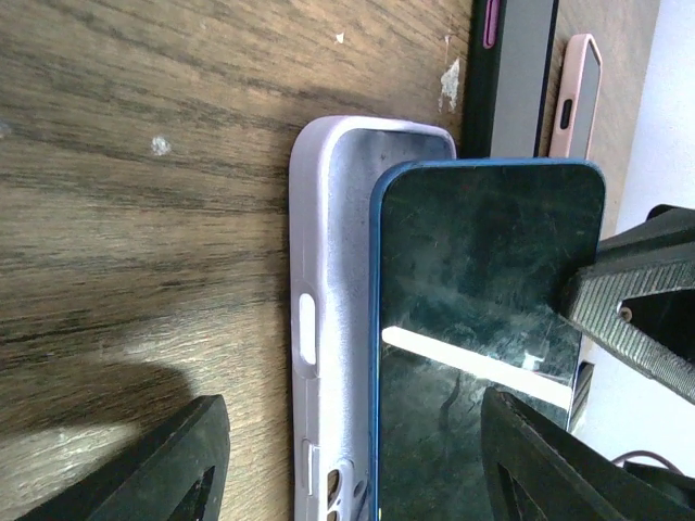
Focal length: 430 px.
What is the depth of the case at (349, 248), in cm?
12.2
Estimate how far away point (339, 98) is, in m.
0.116
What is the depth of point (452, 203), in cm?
11.5
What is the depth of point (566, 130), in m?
0.274
